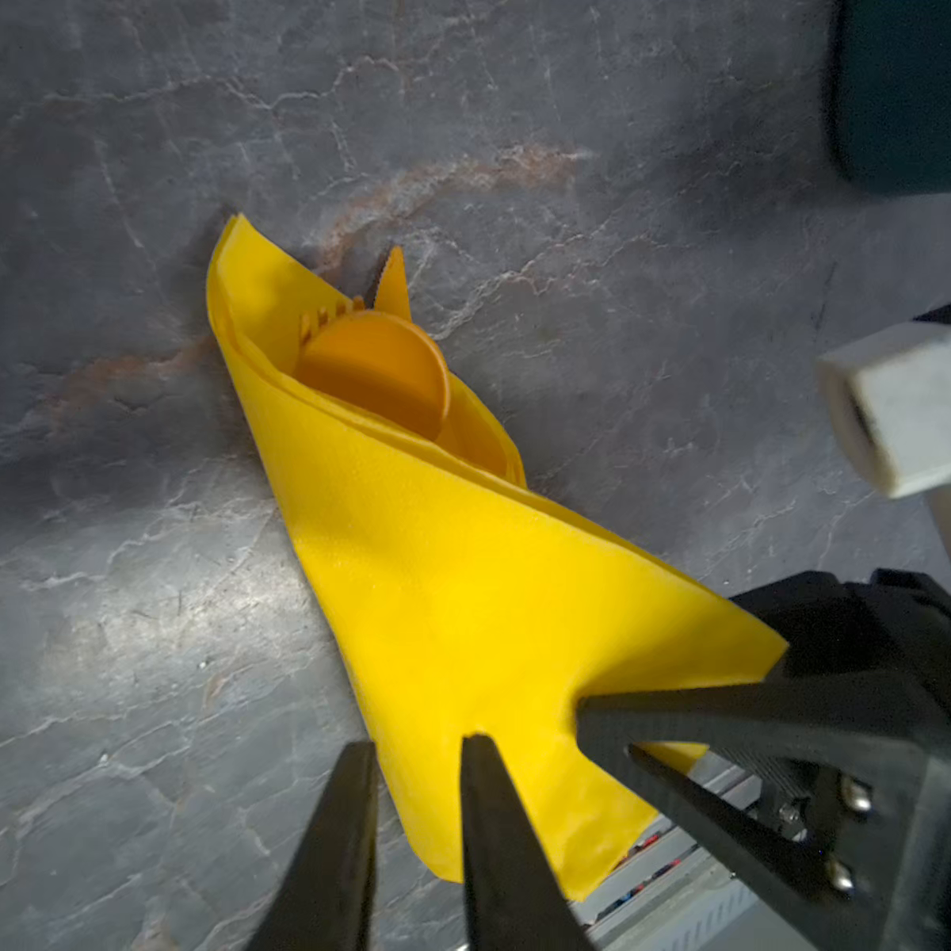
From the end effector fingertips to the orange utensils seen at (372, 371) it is 0.09 metres.
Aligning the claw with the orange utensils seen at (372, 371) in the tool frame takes 0.01 metres left and 0.05 metres up.
